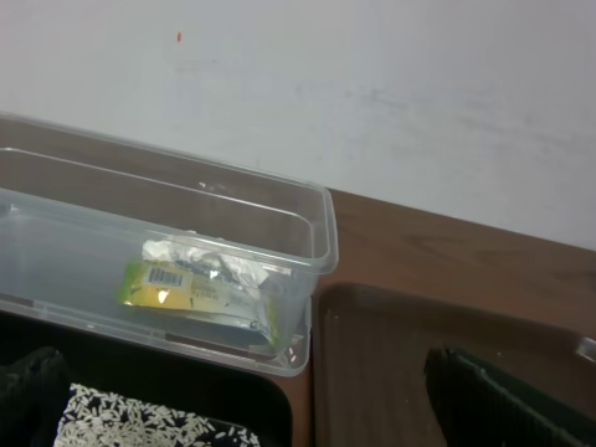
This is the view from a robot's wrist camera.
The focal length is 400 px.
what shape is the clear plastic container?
Rectangular, with rounded corners
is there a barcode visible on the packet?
Yes, on its yellow part
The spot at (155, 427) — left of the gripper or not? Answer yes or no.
Yes.
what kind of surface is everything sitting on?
Brown wood-look tabletop
